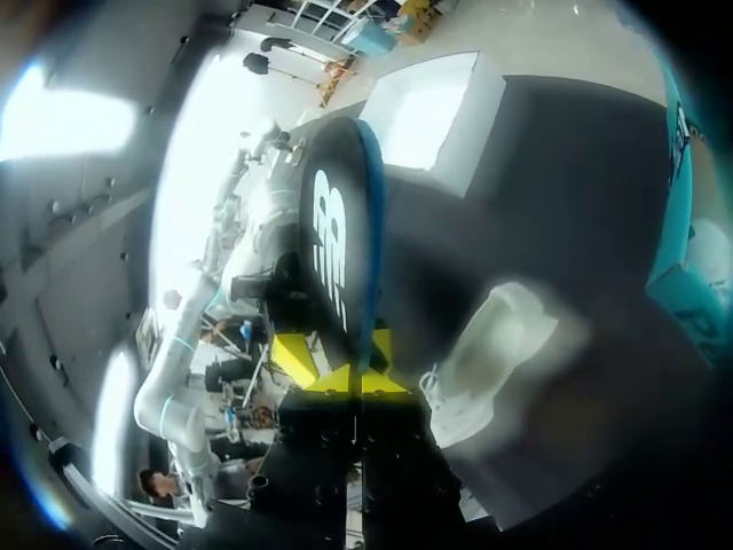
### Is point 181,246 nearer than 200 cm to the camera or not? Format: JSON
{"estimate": false}

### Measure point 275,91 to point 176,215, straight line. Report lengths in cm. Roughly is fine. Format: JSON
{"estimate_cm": 284}

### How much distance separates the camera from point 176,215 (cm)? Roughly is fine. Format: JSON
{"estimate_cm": 330}

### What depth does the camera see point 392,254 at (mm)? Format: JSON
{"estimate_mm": 542}

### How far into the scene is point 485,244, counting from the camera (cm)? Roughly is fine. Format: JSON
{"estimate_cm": 35}

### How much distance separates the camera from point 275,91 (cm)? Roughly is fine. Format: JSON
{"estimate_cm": 319}

